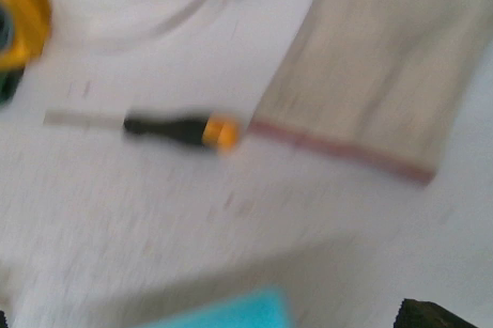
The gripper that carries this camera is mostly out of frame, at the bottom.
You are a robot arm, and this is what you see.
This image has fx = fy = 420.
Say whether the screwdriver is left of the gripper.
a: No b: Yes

a

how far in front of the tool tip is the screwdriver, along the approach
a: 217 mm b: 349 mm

a

